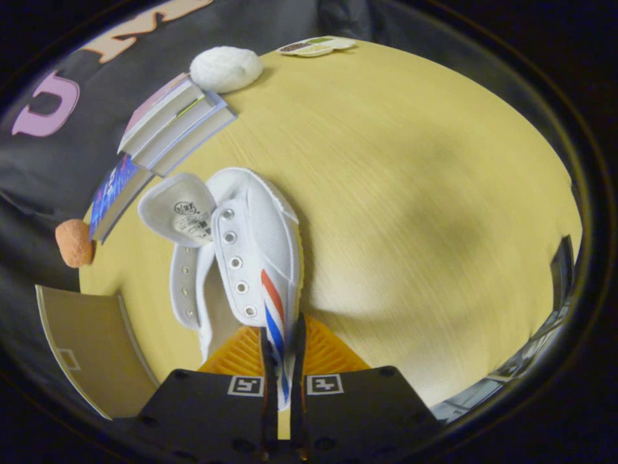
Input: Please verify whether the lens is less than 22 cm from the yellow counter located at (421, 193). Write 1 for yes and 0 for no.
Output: 1
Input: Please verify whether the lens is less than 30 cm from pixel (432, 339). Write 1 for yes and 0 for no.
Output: 1
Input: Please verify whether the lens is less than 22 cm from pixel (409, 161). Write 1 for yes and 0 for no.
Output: 1
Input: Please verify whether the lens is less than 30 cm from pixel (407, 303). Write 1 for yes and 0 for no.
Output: 1
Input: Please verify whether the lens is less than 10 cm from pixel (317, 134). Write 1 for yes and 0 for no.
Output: 0
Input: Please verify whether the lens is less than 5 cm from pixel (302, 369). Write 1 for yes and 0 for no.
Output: 0
